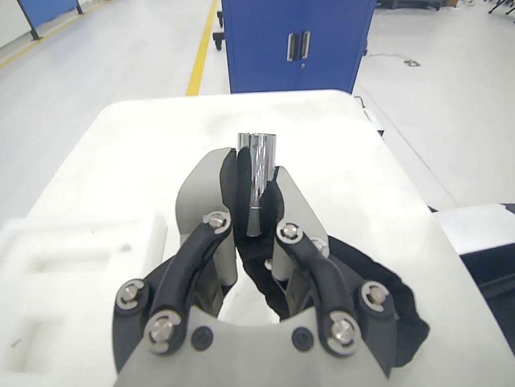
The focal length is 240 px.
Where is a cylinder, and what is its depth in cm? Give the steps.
Position in the image: (255, 148)
Edges: (252, 236), (257, 133)
Size in pixels = sqrt((257 - 252)^2 + (236 - 133)^2) = 103 px
True size ≈ 4.8 cm
Distance = focal length * true size / size in pixels = 240 * 4.8 / 103 = 11.2 cm
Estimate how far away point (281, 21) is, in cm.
93.3
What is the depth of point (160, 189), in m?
0.370
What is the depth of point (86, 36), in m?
3.026
